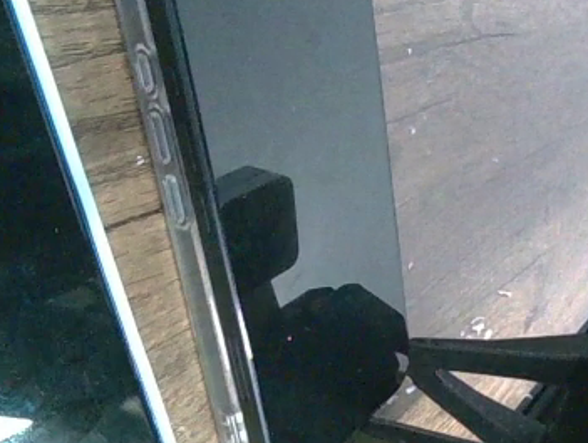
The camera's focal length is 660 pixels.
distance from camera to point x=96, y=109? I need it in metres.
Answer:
0.144 m
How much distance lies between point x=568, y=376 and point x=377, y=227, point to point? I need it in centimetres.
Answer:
8.2 cm
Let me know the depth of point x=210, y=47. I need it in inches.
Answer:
5.7 in
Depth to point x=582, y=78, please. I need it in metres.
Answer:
0.369 m
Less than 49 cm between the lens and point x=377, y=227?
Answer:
yes
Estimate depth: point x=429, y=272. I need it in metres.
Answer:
0.260 m
